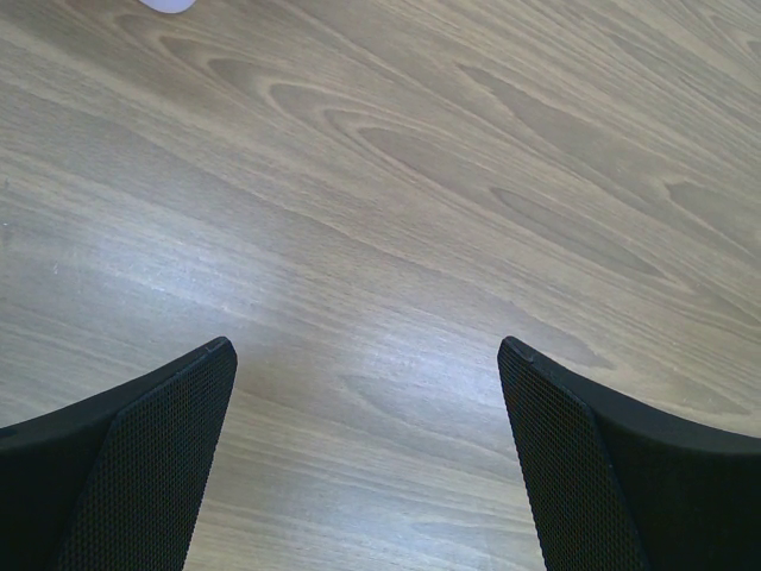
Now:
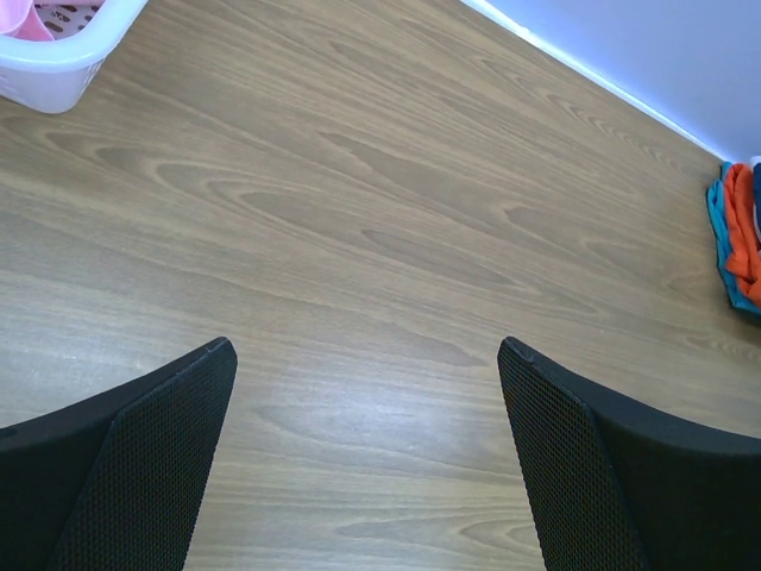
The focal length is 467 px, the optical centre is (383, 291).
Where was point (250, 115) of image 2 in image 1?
[380, 36]
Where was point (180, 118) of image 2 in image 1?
[302, 31]
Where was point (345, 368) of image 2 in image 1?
[448, 346]
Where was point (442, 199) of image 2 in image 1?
[592, 161]
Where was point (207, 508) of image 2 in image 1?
[279, 475]
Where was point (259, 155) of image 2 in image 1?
[385, 84]
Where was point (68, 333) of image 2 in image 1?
[159, 262]
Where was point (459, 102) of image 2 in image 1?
[631, 42]
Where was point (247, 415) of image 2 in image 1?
[334, 382]
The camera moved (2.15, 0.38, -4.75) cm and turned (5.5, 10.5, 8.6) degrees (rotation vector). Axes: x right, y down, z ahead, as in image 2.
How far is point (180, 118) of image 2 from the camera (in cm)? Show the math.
In image 1: (302, 31)
Lens distortion: small
Without the rotation = (302, 31) rotated by (-5.5, -10.5, -8.6) degrees = (180, 95)
Disparity in y = 95 − 118 = -23 px
Pixels from centre = 95 − 291 = -196 px
Depth = (focal length × move down − pixels from centre × move ahead) ÷ disparity = (467 × 0.38 − (-196) × (-4.75)) ÷ (-23) = (177.46 − 931) ÷ (-23) = -753.54 ÷ (-23) = 32.8 cm
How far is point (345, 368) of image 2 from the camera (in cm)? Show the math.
In image 1: (448, 346)
Lens distortion: small
Without the rotation = (448, 346) rotated by (-5.5, -10.5, -8.6) degrees = (373, 387)
Disparity in x = 373 − 345 = 28 px
Pixels from centre = 373 − 383 = -10 px
Depth = (focal length × move right − pixels from centre × move ahead) ÷ disparity = (467 × 2.15 − (-10) × (-4.75)) ÷ 28 = (1004.05 − 47.5) ÷ 28 = 956.55 ÷ 28 = 34.2 cm
